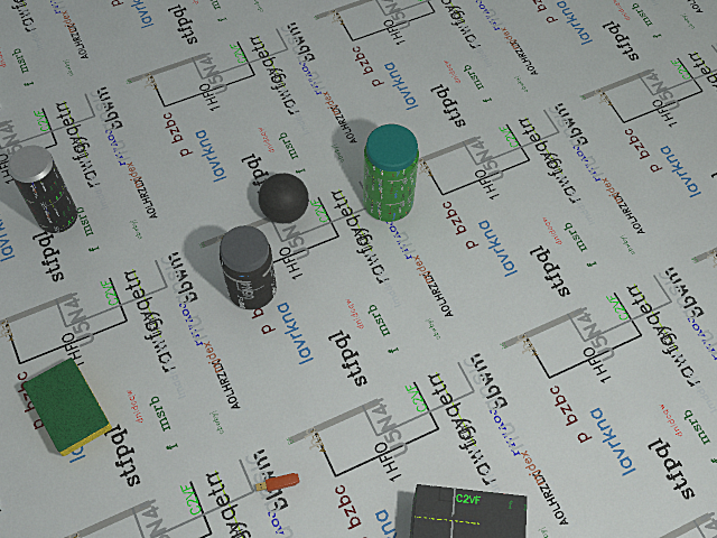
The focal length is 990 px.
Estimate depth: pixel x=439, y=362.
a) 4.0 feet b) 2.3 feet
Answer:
a) 4.0 feet
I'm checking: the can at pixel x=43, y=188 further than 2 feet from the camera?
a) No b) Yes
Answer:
b) Yes
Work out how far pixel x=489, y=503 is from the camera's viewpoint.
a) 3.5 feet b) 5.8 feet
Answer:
a) 3.5 feet
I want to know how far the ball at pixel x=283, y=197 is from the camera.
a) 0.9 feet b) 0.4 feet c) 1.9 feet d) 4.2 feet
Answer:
d) 4.2 feet
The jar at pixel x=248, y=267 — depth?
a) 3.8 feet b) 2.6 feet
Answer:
a) 3.8 feet
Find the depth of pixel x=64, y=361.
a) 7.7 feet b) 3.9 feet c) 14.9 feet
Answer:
b) 3.9 feet
